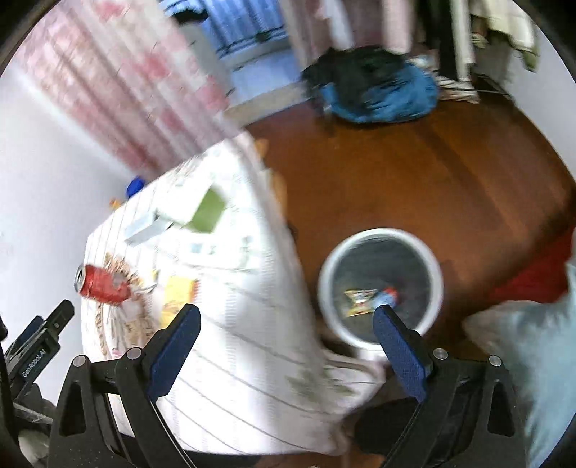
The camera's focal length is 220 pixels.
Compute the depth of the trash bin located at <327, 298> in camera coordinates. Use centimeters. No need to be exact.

42 cm

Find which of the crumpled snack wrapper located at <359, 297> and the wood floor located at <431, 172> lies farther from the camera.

the wood floor

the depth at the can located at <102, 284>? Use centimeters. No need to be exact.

29 cm

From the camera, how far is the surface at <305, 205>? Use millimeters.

834 mm

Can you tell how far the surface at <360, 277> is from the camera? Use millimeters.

566 mm

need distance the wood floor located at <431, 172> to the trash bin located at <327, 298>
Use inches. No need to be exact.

29 in

